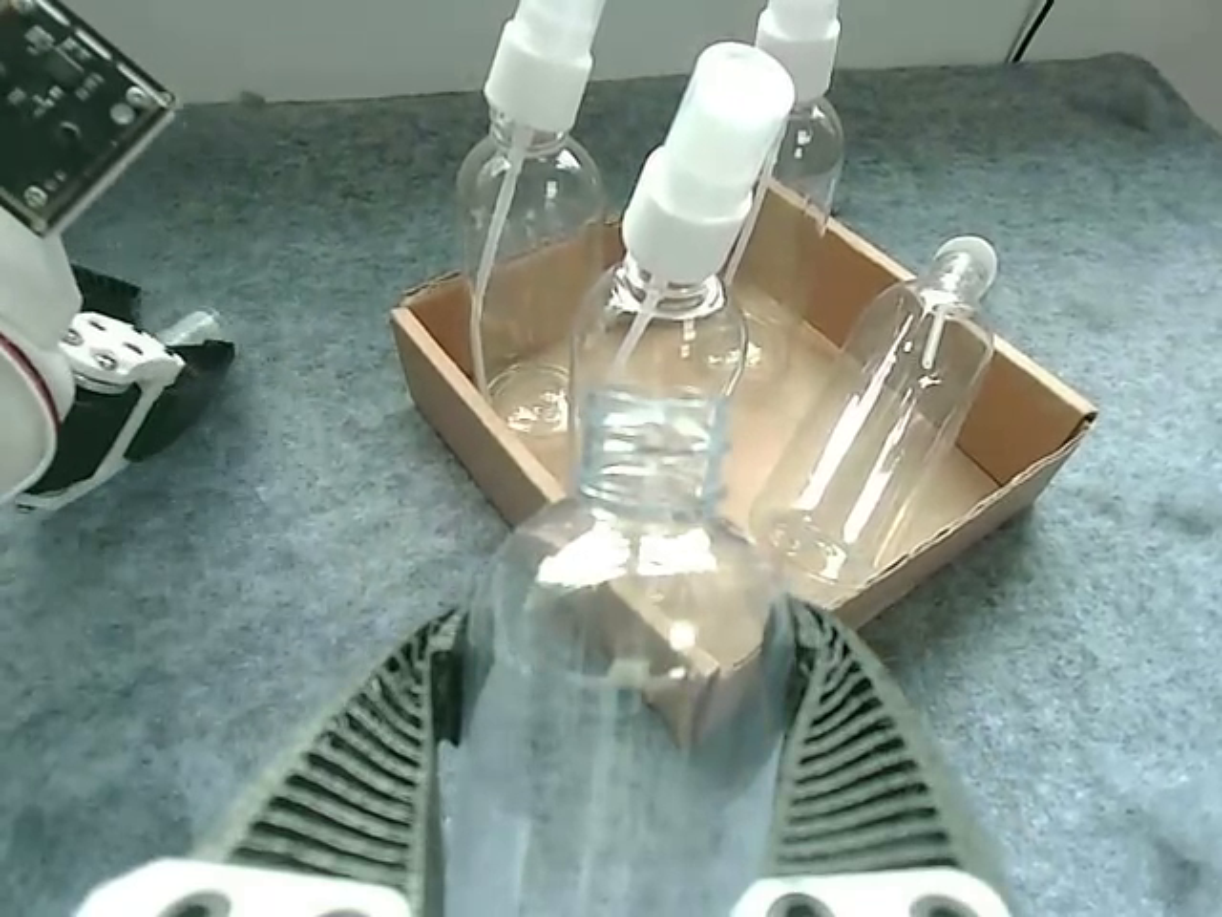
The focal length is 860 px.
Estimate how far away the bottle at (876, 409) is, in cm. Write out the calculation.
Actual size ≈ 4.1 cm
Endpoints: (829, 382), (948, 450)
Size in pixels = √((948 − 829)² + (450 − 382)²) = 137 px
Distance from the camera = focal length × actual size ÷ size in pixels = 860 × 4.1 ÷ 137 = 25.7 cm
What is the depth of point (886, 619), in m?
0.255
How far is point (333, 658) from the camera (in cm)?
23.2
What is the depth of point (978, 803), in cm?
22.2
